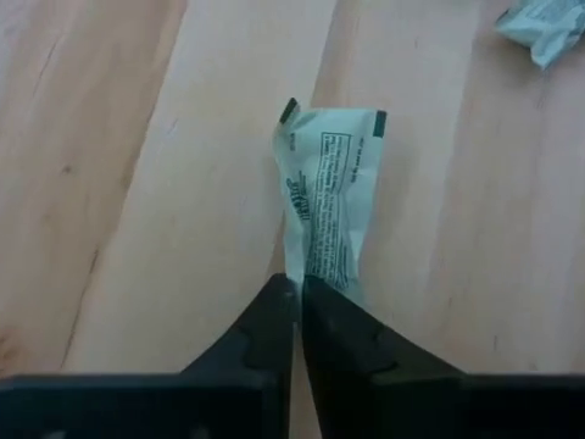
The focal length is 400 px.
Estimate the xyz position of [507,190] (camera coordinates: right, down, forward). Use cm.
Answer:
(6.5, -0.9, 12.5)

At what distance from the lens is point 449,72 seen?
12.7 centimetres

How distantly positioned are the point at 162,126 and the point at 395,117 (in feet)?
0.225

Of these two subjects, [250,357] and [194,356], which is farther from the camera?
[194,356]

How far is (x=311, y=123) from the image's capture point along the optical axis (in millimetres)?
108

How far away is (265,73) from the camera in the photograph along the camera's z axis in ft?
0.382

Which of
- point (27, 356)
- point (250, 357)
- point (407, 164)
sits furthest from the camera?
point (407, 164)

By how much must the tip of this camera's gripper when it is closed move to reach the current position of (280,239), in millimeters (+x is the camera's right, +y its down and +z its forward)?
(-5, -14, 1)

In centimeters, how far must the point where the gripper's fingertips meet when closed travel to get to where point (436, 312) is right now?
4.1

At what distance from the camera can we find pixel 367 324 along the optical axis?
0.252 ft

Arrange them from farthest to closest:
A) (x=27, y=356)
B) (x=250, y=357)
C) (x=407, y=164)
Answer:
1. (x=407, y=164)
2. (x=27, y=356)
3. (x=250, y=357)

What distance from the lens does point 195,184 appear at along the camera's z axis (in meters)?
0.109

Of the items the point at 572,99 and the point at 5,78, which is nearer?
the point at 5,78

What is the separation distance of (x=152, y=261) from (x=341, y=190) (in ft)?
0.178

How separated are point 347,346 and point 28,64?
4.41 inches

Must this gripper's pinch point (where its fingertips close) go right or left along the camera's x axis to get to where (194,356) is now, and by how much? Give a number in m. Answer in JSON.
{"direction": "left", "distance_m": 0.027}

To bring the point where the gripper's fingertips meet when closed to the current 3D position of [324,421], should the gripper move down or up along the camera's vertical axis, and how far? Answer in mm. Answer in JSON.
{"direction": "down", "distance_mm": 21}

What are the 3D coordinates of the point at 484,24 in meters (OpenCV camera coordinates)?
(0.061, -0.062, 0.132)

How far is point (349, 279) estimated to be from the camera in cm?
10.7

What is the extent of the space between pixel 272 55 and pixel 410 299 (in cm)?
8.2

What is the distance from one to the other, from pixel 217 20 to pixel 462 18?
78 millimetres

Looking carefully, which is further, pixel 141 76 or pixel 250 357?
pixel 141 76

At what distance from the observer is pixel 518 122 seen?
12.9 cm

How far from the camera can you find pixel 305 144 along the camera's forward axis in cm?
10.8

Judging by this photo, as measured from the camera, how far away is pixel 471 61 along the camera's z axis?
5.07 inches

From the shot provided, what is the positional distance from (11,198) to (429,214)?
0.384 ft

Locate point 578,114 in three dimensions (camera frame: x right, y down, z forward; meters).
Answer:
(0.091, -0.034, 0.133)
